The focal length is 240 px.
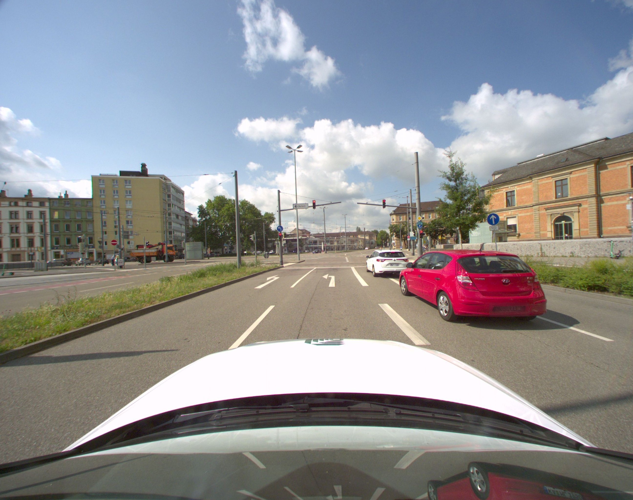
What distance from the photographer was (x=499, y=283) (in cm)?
432

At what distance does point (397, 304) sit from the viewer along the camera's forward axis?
6329 mm

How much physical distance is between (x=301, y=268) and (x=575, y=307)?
606 inches

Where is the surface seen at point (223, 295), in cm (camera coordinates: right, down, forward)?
(-331, 157, 805)

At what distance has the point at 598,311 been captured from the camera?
530 centimetres

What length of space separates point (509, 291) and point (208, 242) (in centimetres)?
7793

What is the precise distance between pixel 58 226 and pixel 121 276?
2605 inches

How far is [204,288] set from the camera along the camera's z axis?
29.0 feet

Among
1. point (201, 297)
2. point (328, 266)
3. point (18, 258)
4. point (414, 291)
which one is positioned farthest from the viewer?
point (18, 258)

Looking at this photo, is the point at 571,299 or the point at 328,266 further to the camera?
the point at 328,266

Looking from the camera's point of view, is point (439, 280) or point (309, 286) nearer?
point (439, 280)

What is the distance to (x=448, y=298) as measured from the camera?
4843 mm

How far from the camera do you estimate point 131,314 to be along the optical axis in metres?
5.40

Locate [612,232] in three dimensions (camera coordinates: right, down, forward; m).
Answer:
(34.73, -1.85, 28.21)

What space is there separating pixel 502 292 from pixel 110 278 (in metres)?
22.0

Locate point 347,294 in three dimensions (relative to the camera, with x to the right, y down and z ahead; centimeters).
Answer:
(89, 149, 784)

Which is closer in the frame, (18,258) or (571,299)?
(571,299)

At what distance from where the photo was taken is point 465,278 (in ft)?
14.9

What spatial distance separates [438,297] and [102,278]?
22359mm

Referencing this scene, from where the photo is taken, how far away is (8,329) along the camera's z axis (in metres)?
4.67

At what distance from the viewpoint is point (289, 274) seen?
558 inches

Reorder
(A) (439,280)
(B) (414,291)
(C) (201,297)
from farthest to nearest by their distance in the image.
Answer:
(C) (201,297) → (B) (414,291) → (A) (439,280)

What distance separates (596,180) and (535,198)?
5945mm
